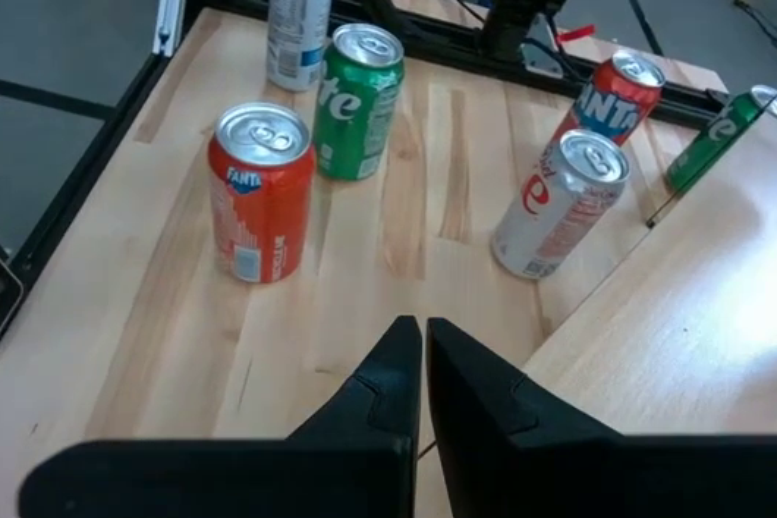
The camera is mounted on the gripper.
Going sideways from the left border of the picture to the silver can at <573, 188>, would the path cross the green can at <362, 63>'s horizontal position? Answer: Yes.
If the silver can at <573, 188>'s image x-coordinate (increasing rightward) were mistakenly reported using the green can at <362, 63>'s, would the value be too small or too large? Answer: Too small.
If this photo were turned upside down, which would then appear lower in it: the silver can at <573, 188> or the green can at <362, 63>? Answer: The green can.
